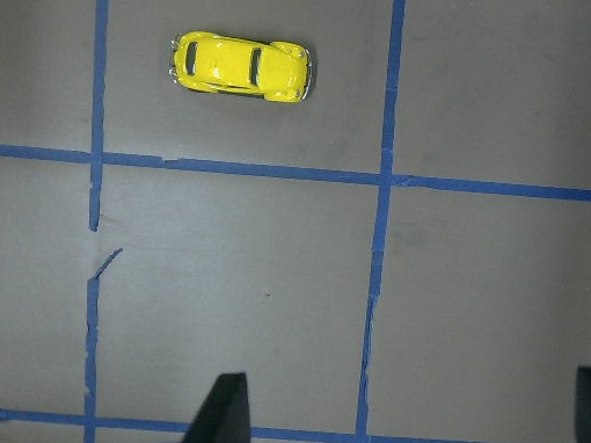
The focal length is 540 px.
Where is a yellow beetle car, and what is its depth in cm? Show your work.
Pixel: (210, 62)
Opposite edges: (171, 57), (311, 75)
Span in pixels = √((311 - 171)² + (75 - 57)²) = 141 px
Physical span ≈ 11.3 cm
Distance = focal length · physical span / span in pixels = 540 · 11.3 / 141 = 43.3 cm
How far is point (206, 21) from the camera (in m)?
0.445
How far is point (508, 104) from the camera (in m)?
0.457
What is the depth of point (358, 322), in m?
0.479
